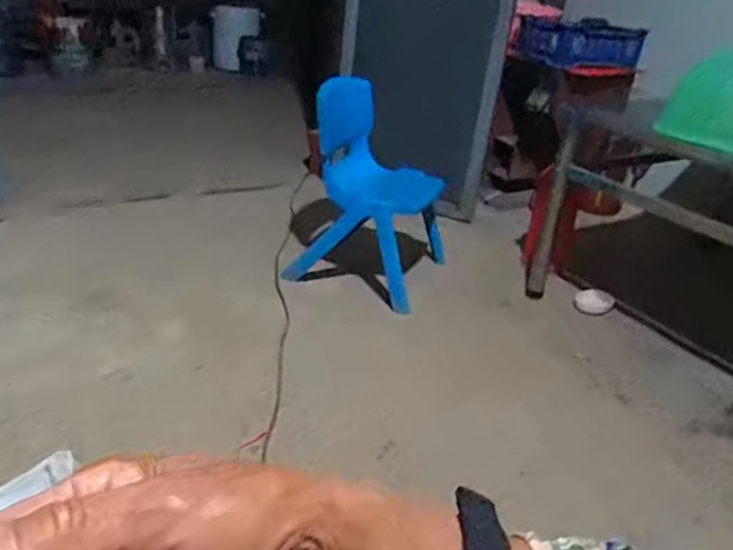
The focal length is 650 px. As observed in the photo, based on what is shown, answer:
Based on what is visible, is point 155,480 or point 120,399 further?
point 120,399

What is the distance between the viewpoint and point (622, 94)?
250.6 cm

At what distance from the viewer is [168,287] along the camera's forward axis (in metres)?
2.19

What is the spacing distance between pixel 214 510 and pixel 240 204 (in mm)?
2245

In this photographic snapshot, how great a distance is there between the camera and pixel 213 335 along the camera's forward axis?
215.8cm

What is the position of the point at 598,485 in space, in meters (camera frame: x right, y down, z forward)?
(0.512, 0.463, 1.451)

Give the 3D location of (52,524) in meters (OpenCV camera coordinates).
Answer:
(-0.096, 0.076, 0.196)

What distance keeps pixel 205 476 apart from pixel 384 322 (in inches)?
71.17

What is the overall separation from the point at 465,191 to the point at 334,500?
2.29 metres

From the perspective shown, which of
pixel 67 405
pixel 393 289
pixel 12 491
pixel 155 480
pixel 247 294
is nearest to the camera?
pixel 155 480

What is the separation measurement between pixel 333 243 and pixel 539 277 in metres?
0.64

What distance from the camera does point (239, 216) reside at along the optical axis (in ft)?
7.74

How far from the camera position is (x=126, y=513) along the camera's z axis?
8.04 inches

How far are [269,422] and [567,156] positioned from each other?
1087mm

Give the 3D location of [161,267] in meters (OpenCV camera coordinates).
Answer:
(-0.708, -0.025, 2.217)

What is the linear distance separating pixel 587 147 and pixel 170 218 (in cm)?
162.0

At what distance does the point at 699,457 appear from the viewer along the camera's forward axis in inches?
53.60

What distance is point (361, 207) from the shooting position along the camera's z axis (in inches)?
73.14

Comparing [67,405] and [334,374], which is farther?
[334,374]

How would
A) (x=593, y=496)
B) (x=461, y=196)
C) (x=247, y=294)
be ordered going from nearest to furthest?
(x=593, y=496) → (x=247, y=294) → (x=461, y=196)

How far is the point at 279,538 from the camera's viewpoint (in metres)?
0.23

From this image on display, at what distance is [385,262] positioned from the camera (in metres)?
1.79

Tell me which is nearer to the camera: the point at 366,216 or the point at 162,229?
the point at 366,216
